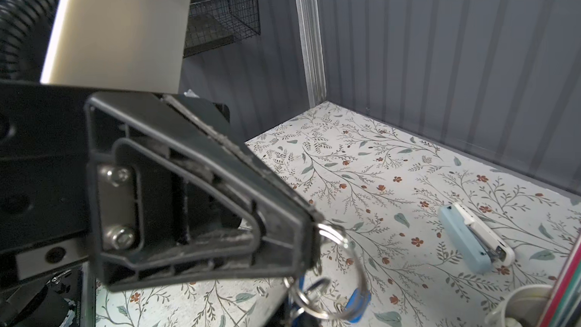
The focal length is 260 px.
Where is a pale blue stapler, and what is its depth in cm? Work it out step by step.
Position in the image: (482, 247)
Edges: (459, 252), (486, 225)
Size in pixels = √((486 − 459)² + (252 − 225)²) = 38 px
True size ≈ 5.4 cm
Distance = focal length × true size / size in pixels = 260 × 5.4 / 38 = 36.9 cm
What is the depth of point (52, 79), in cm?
8.8
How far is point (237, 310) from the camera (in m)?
0.38
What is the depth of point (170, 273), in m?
0.09
